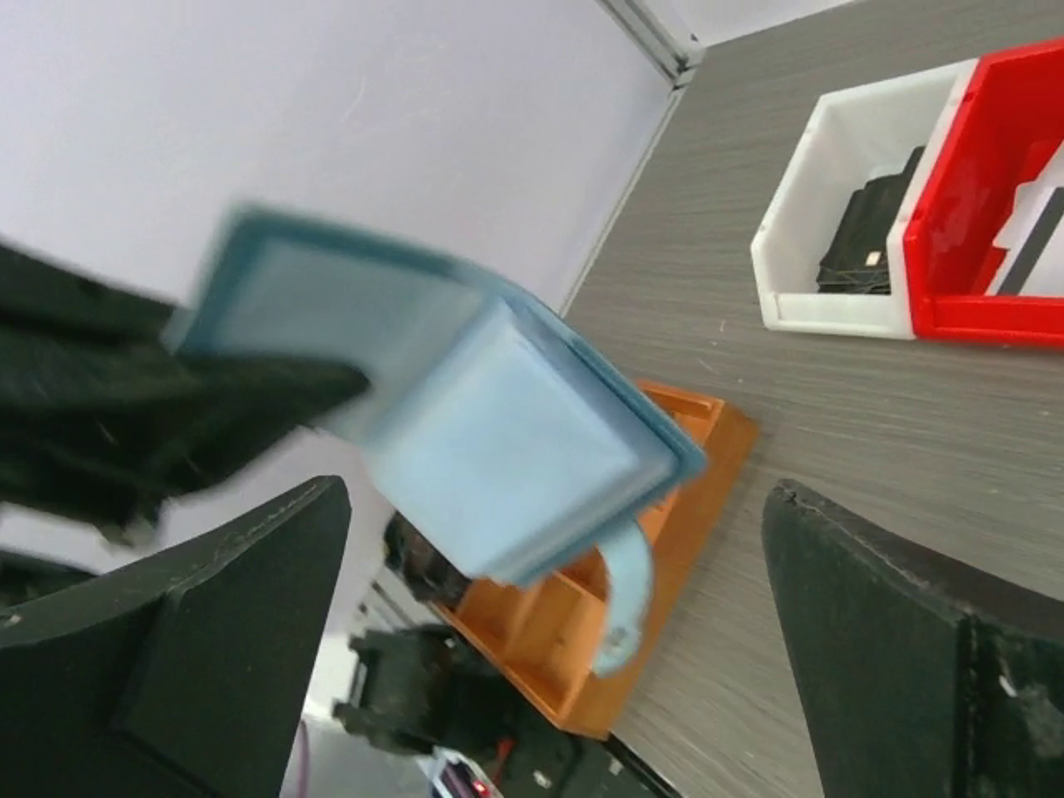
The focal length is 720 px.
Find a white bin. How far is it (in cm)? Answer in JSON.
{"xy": [881, 117], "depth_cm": 53.2}
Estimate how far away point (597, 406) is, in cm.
21.2
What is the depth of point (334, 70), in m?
0.73
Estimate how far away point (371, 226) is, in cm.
78.2
